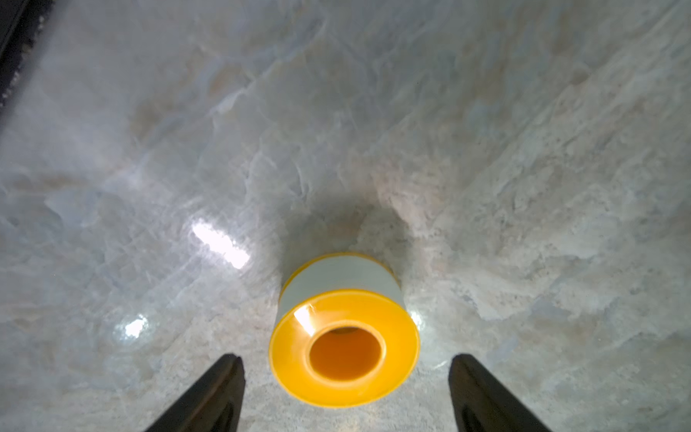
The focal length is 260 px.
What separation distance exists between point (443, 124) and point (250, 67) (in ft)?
0.23

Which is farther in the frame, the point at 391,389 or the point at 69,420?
the point at 69,420

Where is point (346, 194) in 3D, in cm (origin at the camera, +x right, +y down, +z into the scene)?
(0.0, -0.8, 10.4)

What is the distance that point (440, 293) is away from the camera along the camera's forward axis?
126 millimetres

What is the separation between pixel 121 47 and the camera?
3.27 inches

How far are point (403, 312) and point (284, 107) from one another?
8.1cm

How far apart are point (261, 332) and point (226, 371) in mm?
46

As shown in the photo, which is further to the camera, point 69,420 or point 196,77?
point 69,420

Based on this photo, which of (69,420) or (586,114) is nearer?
(586,114)

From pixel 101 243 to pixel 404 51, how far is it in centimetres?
13.9

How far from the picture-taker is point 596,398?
0.16 metres

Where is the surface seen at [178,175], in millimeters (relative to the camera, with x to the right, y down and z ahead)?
(-64, -15, 99)

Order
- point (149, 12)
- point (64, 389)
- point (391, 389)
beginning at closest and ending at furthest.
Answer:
point (149, 12)
point (391, 389)
point (64, 389)

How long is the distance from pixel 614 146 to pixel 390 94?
0.310 feet

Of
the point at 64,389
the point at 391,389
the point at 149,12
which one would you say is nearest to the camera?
the point at 149,12

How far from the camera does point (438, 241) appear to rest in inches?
4.52

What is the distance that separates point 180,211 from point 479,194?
0.12m

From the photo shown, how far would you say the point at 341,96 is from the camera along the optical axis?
9.2 cm

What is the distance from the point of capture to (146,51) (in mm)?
84

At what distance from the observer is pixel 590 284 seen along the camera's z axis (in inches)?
5.08

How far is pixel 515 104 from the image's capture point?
3.76 inches

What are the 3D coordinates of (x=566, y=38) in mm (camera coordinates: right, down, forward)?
(76, -57, 89)

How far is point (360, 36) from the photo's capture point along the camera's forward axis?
0.09m
